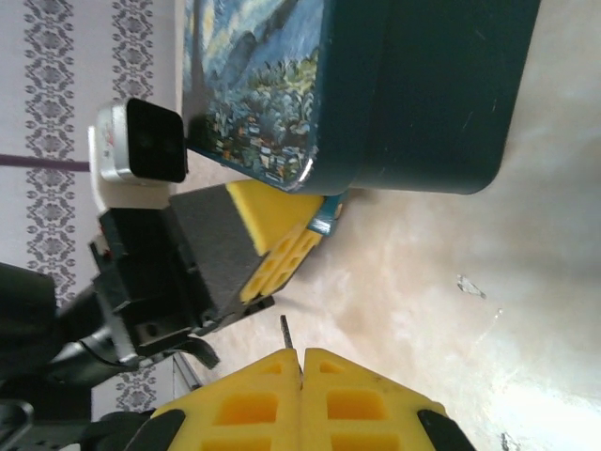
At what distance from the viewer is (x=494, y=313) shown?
12.7 cm

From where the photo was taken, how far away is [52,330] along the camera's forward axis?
0.651ft

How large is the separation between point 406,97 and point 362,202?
0.097 m

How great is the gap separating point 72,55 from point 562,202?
788mm

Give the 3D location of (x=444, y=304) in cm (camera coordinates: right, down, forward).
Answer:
(5.7, 3.0, 14.5)

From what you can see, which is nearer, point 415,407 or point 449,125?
point 415,407

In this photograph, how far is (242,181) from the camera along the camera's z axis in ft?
0.518

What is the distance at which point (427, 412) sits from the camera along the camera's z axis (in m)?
0.062

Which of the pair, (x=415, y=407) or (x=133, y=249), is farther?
(x=133, y=249)

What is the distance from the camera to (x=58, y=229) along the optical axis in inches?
25.27

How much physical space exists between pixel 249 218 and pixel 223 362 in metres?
0.313

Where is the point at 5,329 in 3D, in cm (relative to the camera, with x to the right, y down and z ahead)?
(-14.3, 4.8, 17.6)

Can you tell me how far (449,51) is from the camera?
0.101 metres

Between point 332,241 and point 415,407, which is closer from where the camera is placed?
point 415,407

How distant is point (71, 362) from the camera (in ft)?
0.691

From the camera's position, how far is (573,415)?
10.5cm

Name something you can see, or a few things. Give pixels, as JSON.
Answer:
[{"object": "key", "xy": [284, 329]}]

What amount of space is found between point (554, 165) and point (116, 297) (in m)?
0.168
